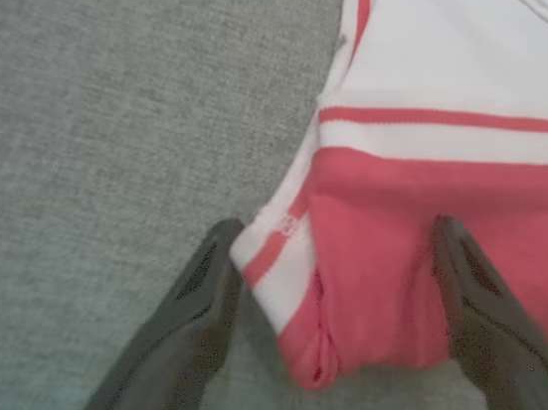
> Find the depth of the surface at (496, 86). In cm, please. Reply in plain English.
The distance between the lens and the surface at (496, 86) is 12.0 centimetres.
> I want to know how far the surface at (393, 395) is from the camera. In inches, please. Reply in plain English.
The surface at (393, 395) sits 3.9 inches from the camera.
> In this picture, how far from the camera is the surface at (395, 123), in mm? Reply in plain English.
Looking through the camera, the surface at (395, 123) is about 110 millimetres away.
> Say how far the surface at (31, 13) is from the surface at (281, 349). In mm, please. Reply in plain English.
The surface at (31, 13) and the surface at (281, 349) sit about 88 millimetres from each other.
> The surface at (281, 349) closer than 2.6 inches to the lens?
no
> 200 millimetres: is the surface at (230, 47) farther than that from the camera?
no
